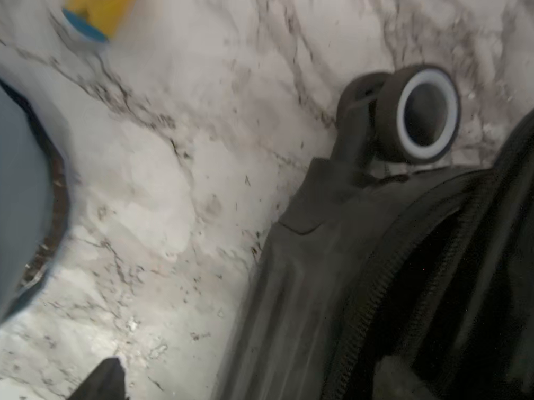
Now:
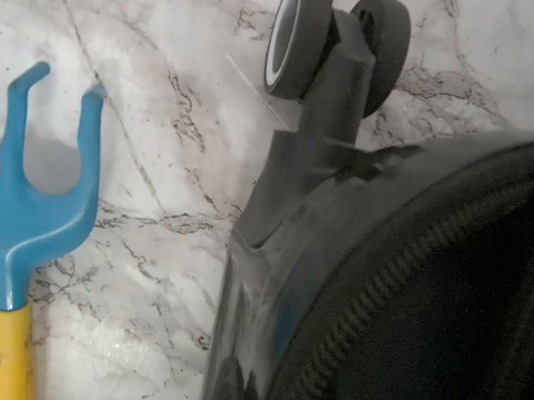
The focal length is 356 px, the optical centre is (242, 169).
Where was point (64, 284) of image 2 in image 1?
out of view
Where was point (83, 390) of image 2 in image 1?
[183, 5]
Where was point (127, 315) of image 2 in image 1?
out of view
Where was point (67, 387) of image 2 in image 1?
out of view
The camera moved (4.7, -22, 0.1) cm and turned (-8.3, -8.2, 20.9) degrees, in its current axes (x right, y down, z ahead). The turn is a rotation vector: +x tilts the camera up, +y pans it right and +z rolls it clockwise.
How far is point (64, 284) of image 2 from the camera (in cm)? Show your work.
In image 1: out of view, so can't triangulate
Depth by eye ≈ 18.7 cm
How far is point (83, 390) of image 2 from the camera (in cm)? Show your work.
In image 1: (183, 5)
Lens distortion: small, but non-square pixels can throw off triangulation
Depth by eye ≈ 19.7 cm
